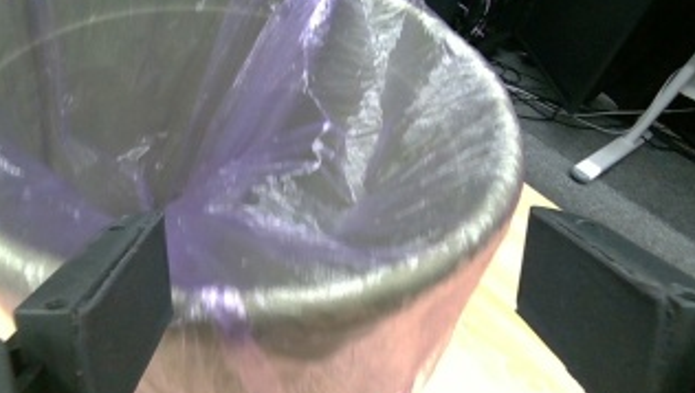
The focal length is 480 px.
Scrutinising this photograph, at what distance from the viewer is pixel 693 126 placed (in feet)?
6.014

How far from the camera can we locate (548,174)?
161.2cm

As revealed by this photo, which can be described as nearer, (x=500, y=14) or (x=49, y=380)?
(x=49, y=380)

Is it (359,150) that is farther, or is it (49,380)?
(359,150)

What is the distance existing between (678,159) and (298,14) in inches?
79.13

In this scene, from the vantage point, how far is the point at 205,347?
9.2cm

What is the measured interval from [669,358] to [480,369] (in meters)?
0.288

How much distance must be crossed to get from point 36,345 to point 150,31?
22.5 centimetres

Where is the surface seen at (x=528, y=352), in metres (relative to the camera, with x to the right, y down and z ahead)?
(0.128, 0.111, 0.353)

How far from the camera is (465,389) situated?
321 mm

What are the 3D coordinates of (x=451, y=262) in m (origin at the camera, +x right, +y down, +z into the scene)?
(0.027, 0.018, 0.131)

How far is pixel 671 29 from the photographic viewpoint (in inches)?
64.69

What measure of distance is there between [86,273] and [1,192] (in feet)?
0.264

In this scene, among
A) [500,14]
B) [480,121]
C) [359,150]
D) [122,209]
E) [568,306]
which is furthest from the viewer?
[500,14]

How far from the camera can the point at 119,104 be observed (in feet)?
0.819

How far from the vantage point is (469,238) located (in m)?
0.137

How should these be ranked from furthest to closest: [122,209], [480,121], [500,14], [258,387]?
[500,14], [122,209], [480,121], [258,387]

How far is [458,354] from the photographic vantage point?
338mm

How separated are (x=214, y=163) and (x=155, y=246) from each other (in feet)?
0.692

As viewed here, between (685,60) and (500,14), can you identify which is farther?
(500,14)

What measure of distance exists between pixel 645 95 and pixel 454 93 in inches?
75.19

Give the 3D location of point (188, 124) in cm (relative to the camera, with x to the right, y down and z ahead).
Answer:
(-9.6, -4.4, 28.0)

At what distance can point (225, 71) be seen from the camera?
271 millimetres
